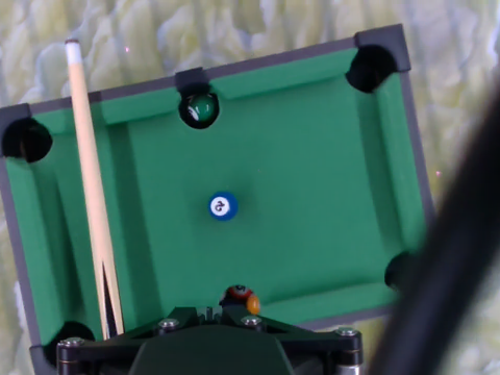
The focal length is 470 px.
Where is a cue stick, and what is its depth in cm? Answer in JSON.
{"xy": [90, 166], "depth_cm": 36.3}
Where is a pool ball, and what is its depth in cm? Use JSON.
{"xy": [222, 207], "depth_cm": 37.1}
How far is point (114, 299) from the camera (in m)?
0.36
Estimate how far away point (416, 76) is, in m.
0.45
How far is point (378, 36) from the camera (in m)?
0.37
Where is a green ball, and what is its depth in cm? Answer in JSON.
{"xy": [201, 103], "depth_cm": 39.8}
